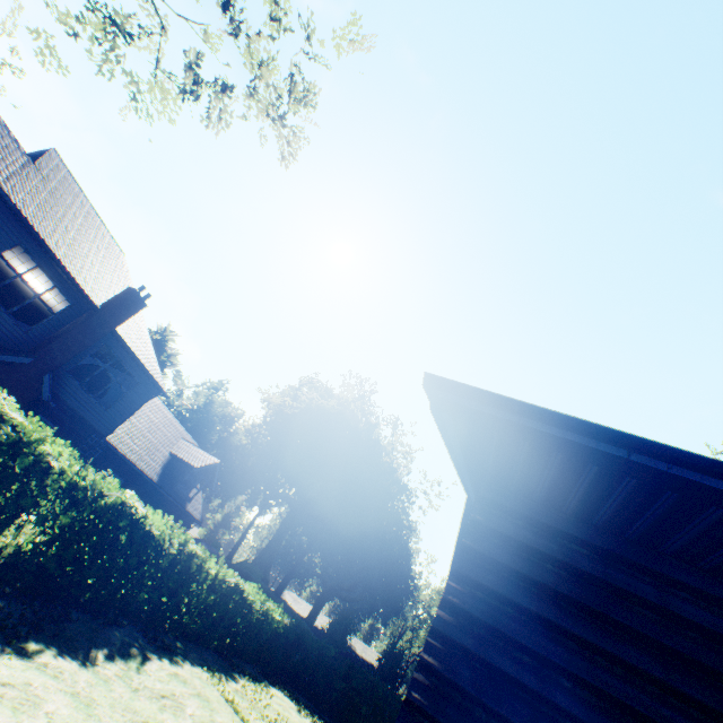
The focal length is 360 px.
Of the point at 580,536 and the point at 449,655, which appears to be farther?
the point at 580,536

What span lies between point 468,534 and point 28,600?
9438 millimetres

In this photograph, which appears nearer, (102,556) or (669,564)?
(669,564)

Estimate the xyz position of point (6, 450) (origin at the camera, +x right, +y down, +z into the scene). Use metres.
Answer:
(-6.54, 1.63, 6.66)

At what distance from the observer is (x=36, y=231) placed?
13.5 m

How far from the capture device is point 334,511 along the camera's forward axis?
39156 millimetres

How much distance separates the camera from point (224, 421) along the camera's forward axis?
221 ft

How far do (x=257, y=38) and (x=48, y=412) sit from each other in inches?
645

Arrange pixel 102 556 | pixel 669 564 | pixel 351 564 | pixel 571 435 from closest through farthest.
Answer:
1. pixel 571 435
2. pixel 669 564
3. pixel 102 556
4. pixel 351 564

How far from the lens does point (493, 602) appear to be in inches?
114

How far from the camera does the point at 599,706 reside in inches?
95.1

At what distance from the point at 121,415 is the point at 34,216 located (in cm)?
951

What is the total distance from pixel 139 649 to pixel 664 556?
430 inches

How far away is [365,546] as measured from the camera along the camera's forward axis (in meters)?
51.3

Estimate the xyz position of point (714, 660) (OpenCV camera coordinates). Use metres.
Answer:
(2.43, 2.06, 2.49)

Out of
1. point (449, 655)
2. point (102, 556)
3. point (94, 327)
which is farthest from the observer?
point (94, 327)

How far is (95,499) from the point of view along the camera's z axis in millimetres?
8430

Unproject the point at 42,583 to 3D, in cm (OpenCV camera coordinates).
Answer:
(-701, 488, 794)

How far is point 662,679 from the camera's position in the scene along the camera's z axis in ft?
8.08

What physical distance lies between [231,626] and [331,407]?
33740 mm

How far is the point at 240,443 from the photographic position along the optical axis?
63500mm

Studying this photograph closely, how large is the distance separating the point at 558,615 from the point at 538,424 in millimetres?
1537

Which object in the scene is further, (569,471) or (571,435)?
(569,471)
